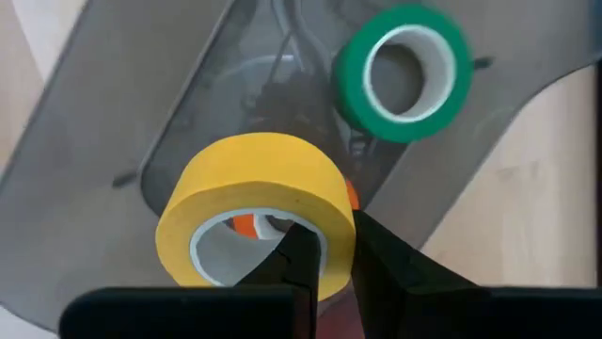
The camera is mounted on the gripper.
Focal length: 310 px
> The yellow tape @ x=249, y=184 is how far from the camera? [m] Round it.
0.08
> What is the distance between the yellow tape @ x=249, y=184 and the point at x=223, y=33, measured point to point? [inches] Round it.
5
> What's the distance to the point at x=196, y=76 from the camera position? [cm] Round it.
16
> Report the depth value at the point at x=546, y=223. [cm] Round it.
19
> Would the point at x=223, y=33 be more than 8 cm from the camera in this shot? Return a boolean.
true
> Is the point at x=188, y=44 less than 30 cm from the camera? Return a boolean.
true
